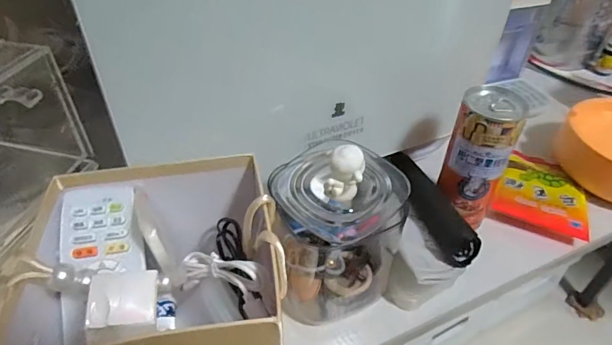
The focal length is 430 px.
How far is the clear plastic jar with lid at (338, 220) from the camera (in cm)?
33.0
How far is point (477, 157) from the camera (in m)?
0.362
